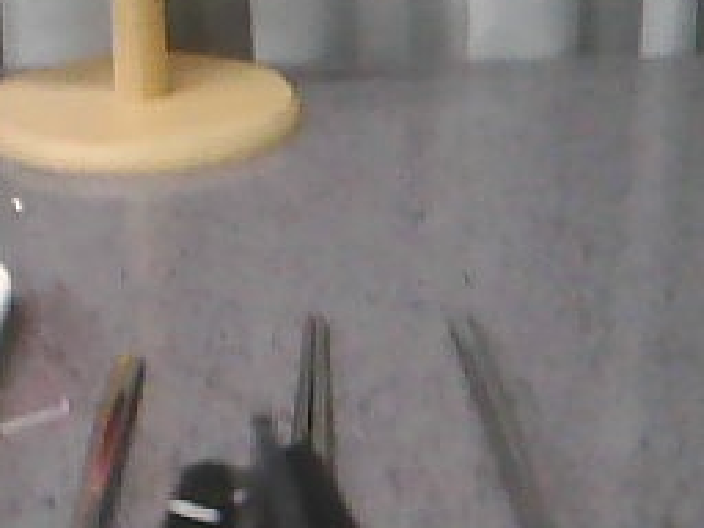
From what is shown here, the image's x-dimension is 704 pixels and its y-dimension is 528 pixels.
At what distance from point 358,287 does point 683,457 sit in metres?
0.13

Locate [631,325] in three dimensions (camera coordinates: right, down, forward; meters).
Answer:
(0.087, 0.019, 0.437)

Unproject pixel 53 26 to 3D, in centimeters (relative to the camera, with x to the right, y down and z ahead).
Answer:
(-15.5, -12.4, 69.0)

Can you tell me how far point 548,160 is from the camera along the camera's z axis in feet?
1.89

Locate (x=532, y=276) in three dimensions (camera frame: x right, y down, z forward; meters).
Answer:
(0.061, 0.004, 0.469)

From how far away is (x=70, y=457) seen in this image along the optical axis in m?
0.36

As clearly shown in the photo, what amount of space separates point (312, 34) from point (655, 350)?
336mm

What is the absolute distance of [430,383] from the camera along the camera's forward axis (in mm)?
400

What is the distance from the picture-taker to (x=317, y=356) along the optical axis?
1.361 ft

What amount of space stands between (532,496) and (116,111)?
31.7cm

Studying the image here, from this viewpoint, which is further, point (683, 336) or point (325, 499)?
point (683, 336)

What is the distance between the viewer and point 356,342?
423mm

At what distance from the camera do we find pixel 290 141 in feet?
1.96

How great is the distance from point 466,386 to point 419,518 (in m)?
0.07

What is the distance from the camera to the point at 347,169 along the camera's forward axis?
0.56 m

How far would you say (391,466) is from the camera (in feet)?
1.18

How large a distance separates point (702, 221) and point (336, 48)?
256 millimetres

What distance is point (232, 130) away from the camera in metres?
0.58

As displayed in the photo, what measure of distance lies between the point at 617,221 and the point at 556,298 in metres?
0.07
